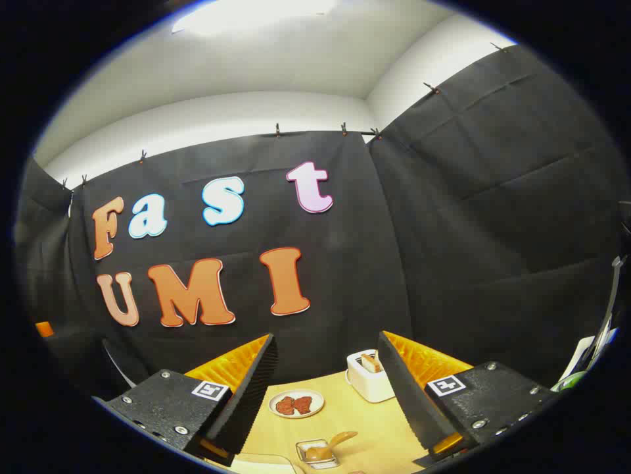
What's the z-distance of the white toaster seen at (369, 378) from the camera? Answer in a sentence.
The depth of the white toaster seen at (369, 378) is 45.7 centimetres.

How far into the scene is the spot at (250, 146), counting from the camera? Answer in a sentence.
Looking through the camera, the spot at (250, 146) is about 93.1 centimetres away.

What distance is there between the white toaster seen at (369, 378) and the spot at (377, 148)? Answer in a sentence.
The distance of the white toaster seen at (369, 378) from the spot at (377, 148) is about 123.9 centimetres.

